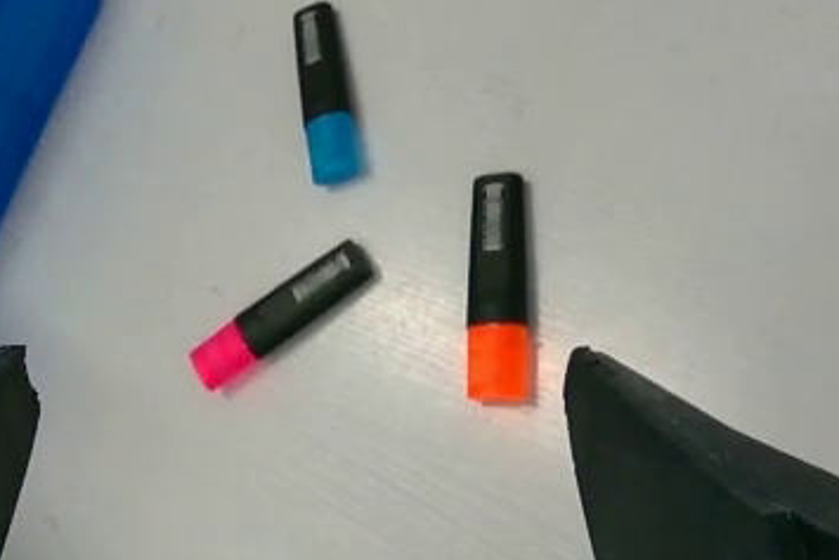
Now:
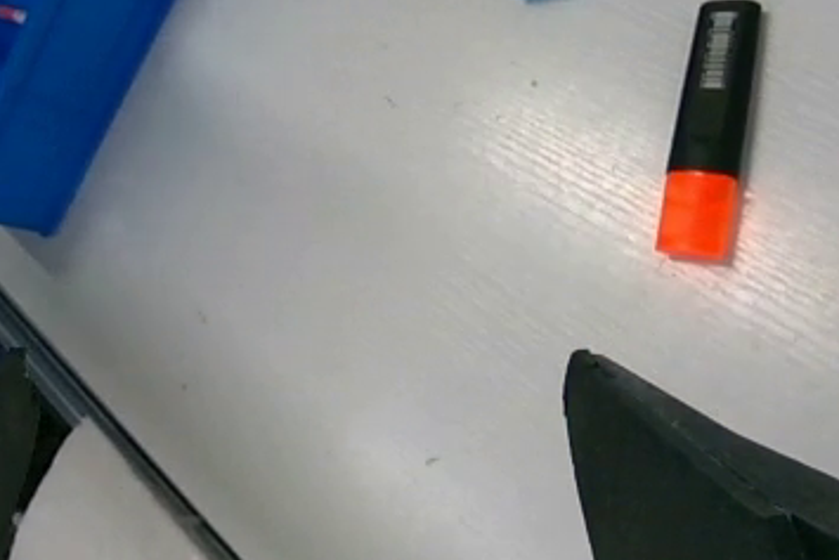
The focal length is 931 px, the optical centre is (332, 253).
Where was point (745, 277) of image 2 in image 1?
[547, 413]
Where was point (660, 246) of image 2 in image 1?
[472, 395]
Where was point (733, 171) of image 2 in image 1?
[523, 320]
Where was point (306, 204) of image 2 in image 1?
[147, 397]
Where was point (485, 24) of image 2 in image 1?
[294, 213]
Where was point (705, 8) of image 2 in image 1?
[477, 182]
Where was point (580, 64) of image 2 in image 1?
[381, 240]
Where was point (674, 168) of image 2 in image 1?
[473, 323]
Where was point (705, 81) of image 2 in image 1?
[487, 245]
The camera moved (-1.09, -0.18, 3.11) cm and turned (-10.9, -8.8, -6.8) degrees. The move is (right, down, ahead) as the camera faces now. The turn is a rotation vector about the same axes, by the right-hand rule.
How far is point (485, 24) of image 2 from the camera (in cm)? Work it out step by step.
Match in image 1: (294, 213)
Lens distortion: small
Corrected for the turn = (294, 213) rotated by (10.9, 8.8, 6.8) degrees = (454, 35)
Disparity in x = 454 - 485 = -31 px
Pixels from centre = 454 - 332 = 122 px
Depth = (focal length * move right - pixels from centre * move ahead) / disparity = (931 * (-1.09) - 122 * 3.11) / (-31) = (-1014.79 - 379.42) / (-31) = -1394.21 / (-31) = 45.0 cm
